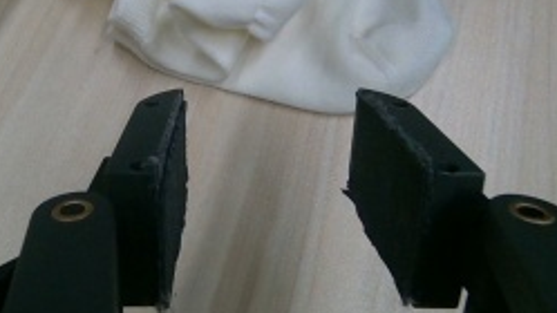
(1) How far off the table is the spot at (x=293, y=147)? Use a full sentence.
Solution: The spot at (x=293, y=147) is 0.0 cm above the table.
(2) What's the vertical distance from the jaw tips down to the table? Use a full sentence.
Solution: The fingertips are 4.7 cm off the table.
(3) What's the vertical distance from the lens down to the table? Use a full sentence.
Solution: The lens's height over the table is 15.3 cm.
